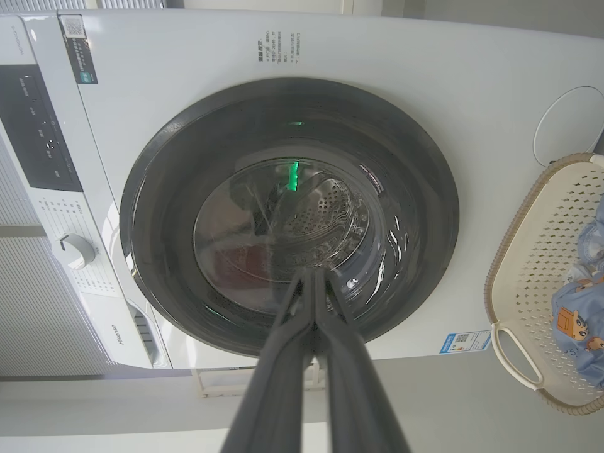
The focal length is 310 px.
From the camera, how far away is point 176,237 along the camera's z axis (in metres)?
0.429

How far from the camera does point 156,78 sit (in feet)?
1.100

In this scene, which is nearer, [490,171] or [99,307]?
[490,171]

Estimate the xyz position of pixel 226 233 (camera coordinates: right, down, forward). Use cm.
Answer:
(-11.6, 1.1, 47.7)

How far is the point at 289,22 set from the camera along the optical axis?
316 mm

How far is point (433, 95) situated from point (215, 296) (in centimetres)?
42.0

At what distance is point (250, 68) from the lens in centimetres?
33.7

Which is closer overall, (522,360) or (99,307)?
(522,360)

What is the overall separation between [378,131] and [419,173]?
0.079 m

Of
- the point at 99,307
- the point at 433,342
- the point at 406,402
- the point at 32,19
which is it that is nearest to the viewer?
the point at 32,19

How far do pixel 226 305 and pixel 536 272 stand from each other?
1.590 feet

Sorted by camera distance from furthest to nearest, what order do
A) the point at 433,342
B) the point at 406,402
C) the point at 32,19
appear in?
1. the point at 406,402
2. the point at 433,342
3. the point at 32,19

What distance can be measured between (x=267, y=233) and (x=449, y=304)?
349 mm

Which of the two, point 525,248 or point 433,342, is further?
point 433,342

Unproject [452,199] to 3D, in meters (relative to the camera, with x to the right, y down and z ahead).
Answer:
(0.195, -0.034, 0.401)

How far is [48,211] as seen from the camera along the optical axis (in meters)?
0.413

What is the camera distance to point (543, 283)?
0.467 m

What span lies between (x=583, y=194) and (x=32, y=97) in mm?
671

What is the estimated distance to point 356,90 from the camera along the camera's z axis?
322 mm

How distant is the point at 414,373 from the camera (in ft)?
3.462

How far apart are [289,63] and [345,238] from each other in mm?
277

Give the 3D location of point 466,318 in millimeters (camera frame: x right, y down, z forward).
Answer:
(307, 172, 575)

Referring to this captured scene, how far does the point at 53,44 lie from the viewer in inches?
12.29
